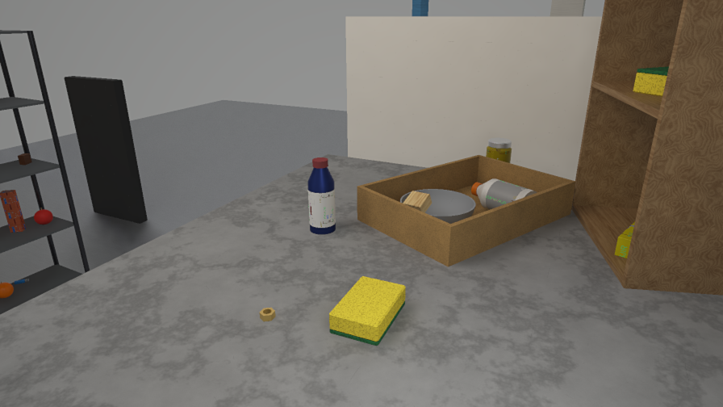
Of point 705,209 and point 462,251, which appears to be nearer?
point 705,209

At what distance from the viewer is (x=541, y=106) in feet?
4.35

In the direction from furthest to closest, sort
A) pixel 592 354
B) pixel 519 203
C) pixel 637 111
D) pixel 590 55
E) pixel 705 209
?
pixel 590 55
pixel 637 111
pixel 519 203
pixel 705 209
pixel 592 354

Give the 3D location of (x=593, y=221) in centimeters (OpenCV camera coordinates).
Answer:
(46.9, 3.7, 98.3)

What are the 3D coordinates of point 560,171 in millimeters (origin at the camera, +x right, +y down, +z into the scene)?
(556, -89, 1359)

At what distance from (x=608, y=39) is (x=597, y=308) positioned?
0.54 meters

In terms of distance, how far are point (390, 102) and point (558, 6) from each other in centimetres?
113.4

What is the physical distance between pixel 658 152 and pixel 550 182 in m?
0.37

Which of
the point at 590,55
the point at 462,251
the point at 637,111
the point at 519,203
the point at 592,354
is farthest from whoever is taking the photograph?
the point at 590,55

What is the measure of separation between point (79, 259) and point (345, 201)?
1.95 m

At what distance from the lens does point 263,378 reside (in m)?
0.58

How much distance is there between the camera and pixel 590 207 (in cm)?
105.6

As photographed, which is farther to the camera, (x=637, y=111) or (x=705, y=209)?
(x=637, y=111)

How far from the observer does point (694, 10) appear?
61.8 centimetres

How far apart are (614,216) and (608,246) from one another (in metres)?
0.16

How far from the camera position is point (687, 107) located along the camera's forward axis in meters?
0.66

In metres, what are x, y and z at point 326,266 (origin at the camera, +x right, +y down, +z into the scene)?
(-0.060, 0.109, 0.838)

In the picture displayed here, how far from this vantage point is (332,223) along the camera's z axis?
37.83 inches

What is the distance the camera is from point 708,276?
74.1 centimetres

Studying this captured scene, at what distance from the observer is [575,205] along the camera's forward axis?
3.495 feet

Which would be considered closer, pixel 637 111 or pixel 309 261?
pixel 309 261

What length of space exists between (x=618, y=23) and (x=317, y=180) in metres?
0.65

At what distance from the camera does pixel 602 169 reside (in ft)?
3.38
